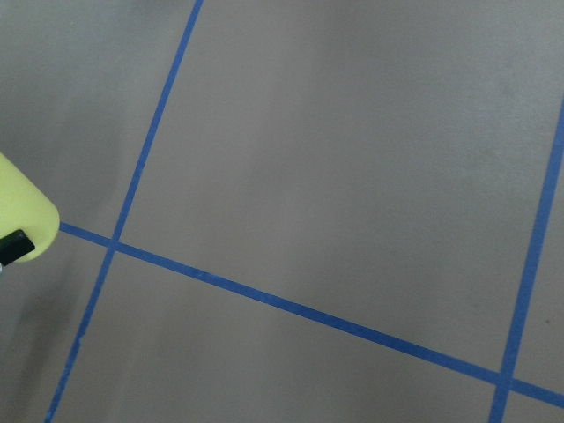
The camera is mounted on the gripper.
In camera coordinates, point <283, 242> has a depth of 40.0 centimeters.
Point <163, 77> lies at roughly 47.2 centimeters from the camera.
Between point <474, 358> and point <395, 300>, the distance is 7.8 centimeters.
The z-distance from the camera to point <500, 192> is 36.4 centimeters.
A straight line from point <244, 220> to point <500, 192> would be 24.0 centimeters long.
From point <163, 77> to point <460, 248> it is 36.7 centimeters.
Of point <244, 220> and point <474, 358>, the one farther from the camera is point <244, 220>.
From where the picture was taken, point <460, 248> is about 36.2 centimeters away.
